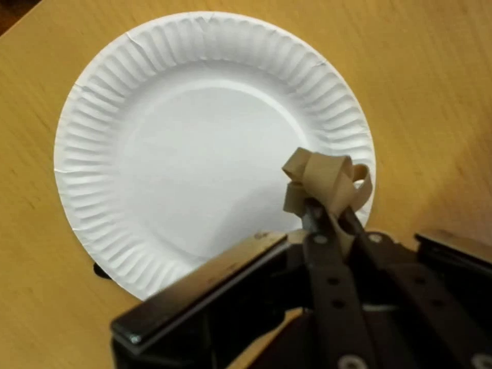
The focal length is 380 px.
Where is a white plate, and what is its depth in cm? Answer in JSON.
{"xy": [208, 93], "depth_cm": 25.5}
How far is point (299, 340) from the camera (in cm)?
8.4
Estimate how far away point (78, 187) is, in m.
0.271
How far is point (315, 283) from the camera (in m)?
0.096
